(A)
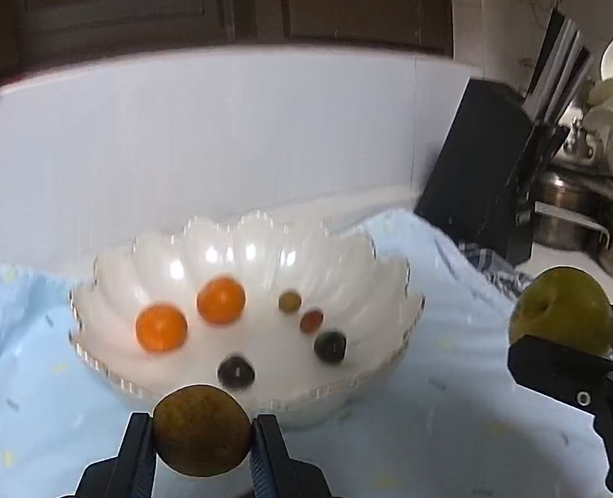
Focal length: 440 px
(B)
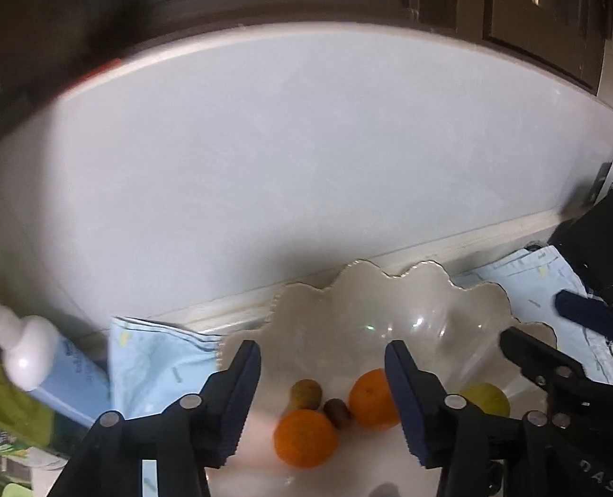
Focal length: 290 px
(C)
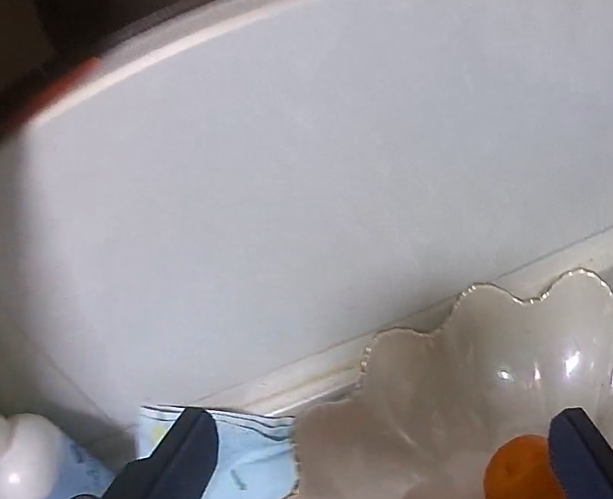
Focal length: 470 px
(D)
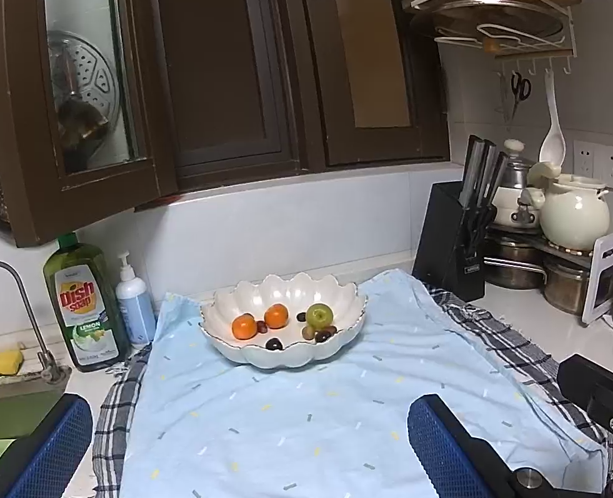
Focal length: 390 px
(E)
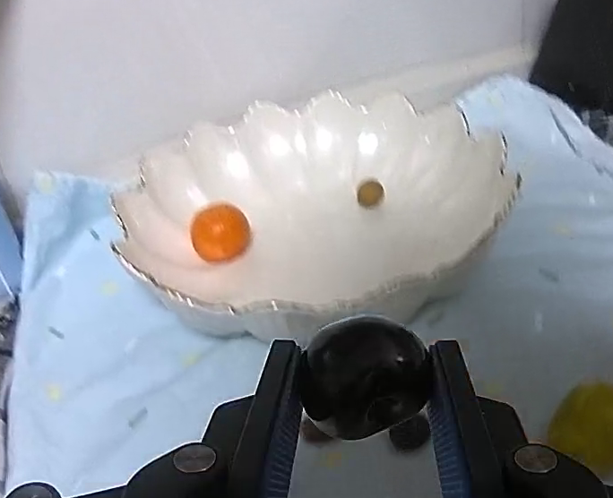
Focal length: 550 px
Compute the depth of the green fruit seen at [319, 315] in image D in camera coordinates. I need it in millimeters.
650 mm
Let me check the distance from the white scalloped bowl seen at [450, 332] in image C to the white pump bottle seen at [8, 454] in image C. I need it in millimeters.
255 mm
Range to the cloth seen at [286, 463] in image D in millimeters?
385 mm
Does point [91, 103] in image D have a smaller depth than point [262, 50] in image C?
no
